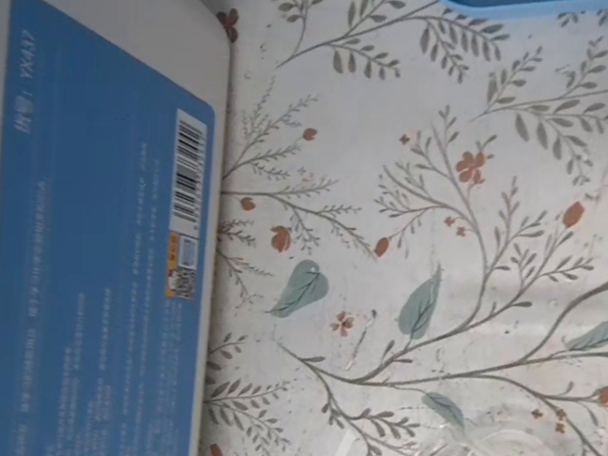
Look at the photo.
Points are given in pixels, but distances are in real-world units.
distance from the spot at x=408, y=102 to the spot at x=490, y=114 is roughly 0.038m
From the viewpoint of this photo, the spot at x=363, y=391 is 0.280m away.
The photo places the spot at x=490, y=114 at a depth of 0.263m.
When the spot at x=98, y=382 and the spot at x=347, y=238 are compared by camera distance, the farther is the spot at x=347, y=238.
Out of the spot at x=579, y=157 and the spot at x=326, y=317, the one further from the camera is the spot at x=326, y=317.
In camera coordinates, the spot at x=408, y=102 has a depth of 0.283m.
